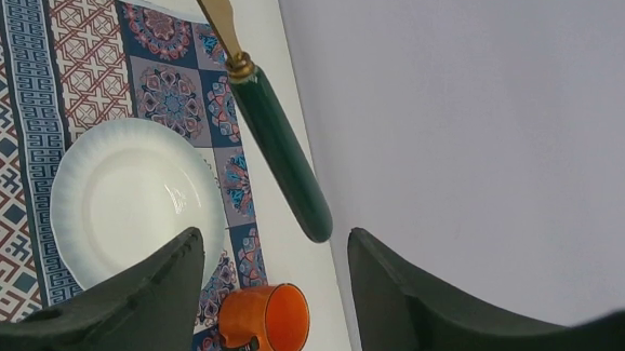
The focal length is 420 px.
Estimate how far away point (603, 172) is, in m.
0.56
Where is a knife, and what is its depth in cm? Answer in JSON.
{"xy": [258, 104], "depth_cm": 11.8}
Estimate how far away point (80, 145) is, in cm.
40.0
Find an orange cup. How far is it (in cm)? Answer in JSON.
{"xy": [265, 318], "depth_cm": 48.3}
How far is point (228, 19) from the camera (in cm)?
10.7
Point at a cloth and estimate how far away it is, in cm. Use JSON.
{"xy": [47, 55], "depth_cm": 43.1}
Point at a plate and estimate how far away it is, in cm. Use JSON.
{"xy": [133, 185], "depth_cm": 46.8}
